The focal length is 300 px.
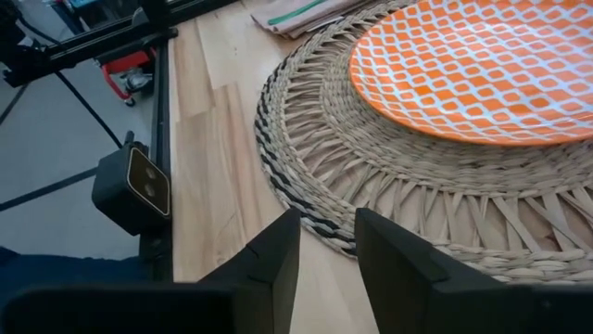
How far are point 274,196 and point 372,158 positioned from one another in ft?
0.25

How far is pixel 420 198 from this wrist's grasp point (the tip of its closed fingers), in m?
0.10

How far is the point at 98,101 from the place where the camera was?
83.38 inches

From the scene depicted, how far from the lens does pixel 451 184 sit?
18.5 cm

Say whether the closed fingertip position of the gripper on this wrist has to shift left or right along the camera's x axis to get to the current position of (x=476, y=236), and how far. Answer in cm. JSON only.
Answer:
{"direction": "right", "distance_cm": 8.7}

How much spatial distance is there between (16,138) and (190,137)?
100.43 inches

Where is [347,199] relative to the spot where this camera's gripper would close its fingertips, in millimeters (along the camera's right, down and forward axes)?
(22, 2, 88)

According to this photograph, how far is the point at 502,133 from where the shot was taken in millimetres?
184

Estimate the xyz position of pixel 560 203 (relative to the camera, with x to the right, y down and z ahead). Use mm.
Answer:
(145, 19, 164)

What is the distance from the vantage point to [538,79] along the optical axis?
0.21m

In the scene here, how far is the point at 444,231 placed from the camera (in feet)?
0.55

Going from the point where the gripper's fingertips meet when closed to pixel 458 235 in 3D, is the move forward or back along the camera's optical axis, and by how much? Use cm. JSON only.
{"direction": "forward", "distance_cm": 5.6}

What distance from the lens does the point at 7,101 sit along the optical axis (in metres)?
2.52

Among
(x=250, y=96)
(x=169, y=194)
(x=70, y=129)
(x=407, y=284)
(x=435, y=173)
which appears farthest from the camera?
(x=70, y=129)

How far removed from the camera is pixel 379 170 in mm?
207

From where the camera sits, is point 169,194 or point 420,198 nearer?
point 420,198

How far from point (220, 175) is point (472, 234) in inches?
7.05

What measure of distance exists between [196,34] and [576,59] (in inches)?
18.25

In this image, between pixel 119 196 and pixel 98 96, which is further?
pixel 98 96

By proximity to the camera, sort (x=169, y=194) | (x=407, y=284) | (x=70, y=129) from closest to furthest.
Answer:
1. (x=407, y=284)
2. (x=169, y=194)
3. (x=70, y=129)

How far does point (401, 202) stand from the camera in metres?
0.19

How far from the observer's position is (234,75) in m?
0.35

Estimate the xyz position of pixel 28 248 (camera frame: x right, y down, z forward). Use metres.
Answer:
(-1.226, 0.358, 1.345)

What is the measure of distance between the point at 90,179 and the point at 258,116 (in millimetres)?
1667

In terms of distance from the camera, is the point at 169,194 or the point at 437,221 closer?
the point at 437,221

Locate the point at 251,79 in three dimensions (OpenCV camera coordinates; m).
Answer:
(-0.053, -0.101, 0.339)

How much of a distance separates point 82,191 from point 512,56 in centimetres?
181.7
